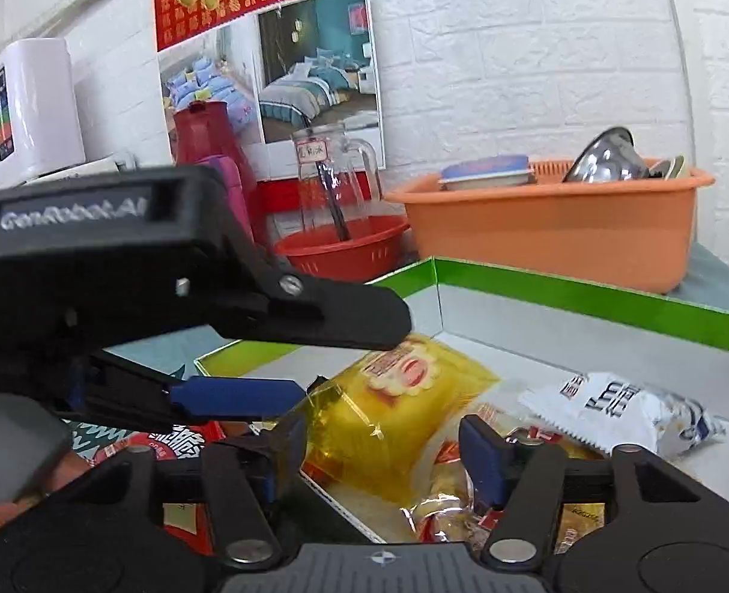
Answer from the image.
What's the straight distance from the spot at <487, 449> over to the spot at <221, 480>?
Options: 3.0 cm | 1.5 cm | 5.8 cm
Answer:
5.8 cm
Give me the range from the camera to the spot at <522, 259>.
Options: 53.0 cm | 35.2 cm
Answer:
35.2 cm
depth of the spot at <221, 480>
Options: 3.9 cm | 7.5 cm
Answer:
7.5 cm
